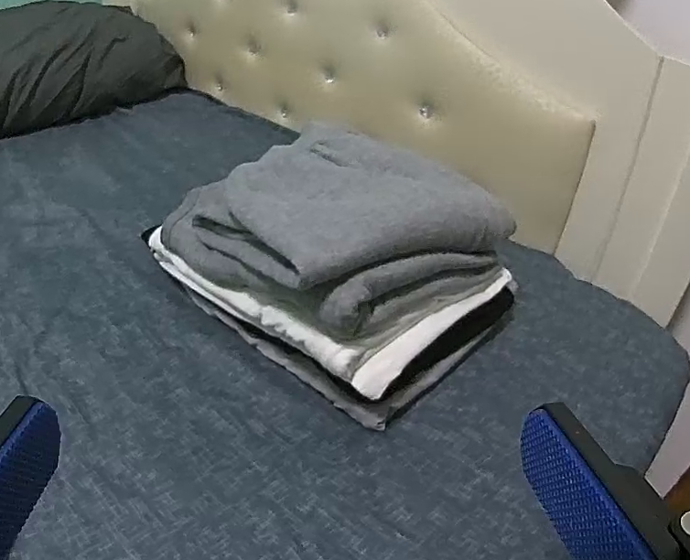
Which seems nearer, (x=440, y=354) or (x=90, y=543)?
(x=90, y=543)

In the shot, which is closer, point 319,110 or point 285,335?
point 285,335

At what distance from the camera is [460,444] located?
1.689 ft

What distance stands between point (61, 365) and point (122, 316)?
0.328 ft

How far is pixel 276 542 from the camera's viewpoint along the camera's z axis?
1.376ft

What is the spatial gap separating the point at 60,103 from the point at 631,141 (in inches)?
38.64

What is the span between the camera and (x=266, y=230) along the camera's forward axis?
46.2 cm

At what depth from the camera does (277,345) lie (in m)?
0.58

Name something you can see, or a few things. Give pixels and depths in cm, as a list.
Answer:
- cream tufted headboard (379, 23): 79.7 cm
- blue bed (13, 297): 61.0 cm

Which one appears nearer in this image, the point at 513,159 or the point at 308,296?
the point at 308,296

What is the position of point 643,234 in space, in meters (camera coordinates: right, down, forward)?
(0.402, -0.053, 0.681)

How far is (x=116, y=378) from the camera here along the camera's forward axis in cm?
54.8

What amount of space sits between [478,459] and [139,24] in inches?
41.59

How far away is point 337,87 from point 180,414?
60.2 centimetres

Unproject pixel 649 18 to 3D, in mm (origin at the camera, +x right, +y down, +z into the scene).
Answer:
(429, -345, 636)

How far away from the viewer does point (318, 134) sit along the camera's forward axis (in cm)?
62.1

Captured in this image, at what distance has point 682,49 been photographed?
2.041 feet

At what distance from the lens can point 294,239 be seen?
17.47 inches
